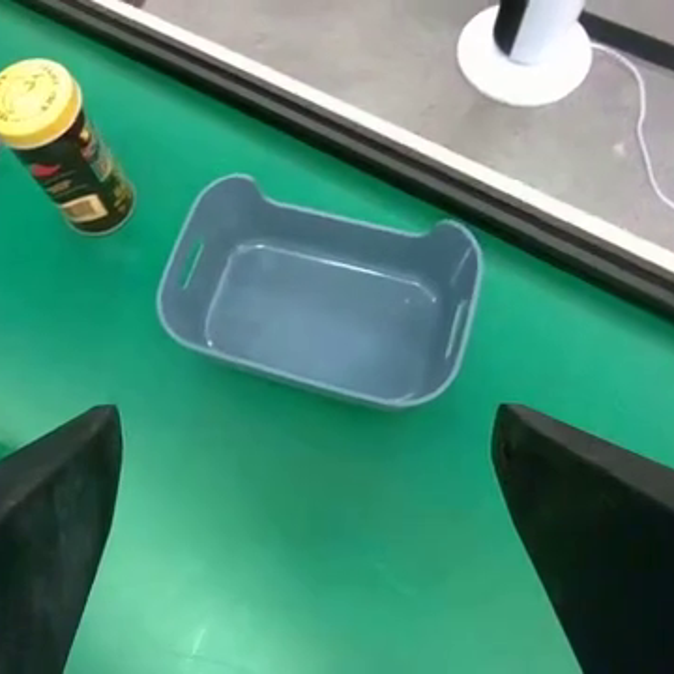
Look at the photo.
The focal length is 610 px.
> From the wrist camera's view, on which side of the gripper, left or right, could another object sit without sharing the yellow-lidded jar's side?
right
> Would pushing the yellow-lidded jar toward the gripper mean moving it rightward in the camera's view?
yes
